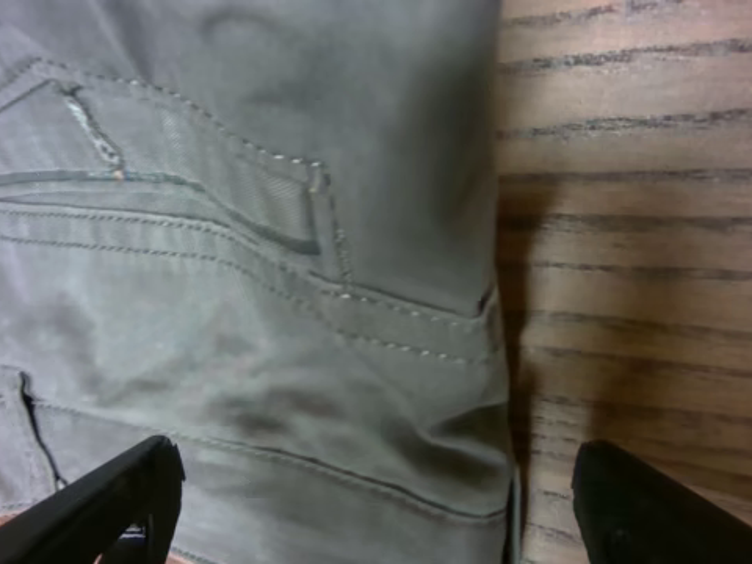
What's the left-right and up-down distance between where the gripper is pointing and the grey cloth at [187, 180] (m)? left by 0.044 and up by 0.043
What's the forward offset of the grey cloth at [187, 180] from the fingertips along the tool axis (m)? Digits only. 0.044
